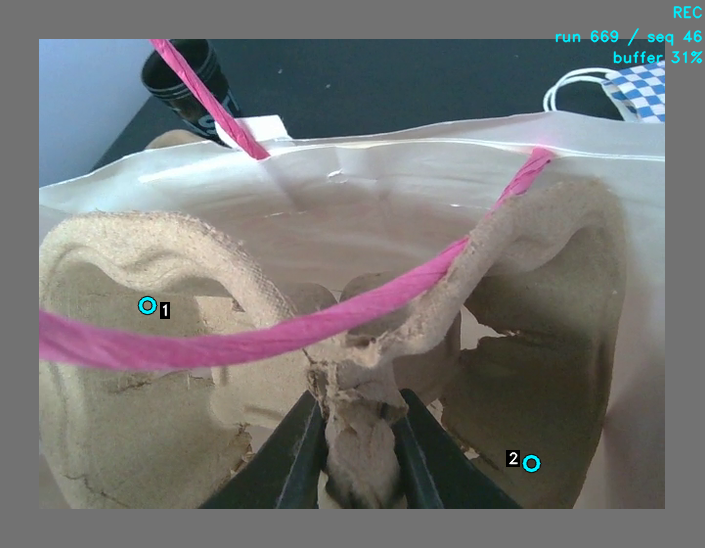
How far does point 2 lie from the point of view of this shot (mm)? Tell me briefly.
Point 2 lies at roughly 131 mm from the camera.
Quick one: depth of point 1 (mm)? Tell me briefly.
Along the camera's viewing axis, point 1 is 126 mm out.
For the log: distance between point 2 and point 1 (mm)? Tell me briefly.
The distance of point 2 from point 1 is about 141 mm.
